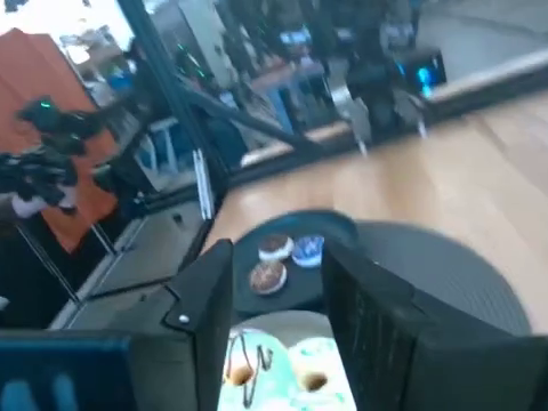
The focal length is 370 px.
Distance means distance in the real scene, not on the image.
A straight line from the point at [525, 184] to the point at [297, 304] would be 310 mm long.
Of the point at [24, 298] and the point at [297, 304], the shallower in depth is the point at [297, 304].
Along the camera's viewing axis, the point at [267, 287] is 449 mm out.
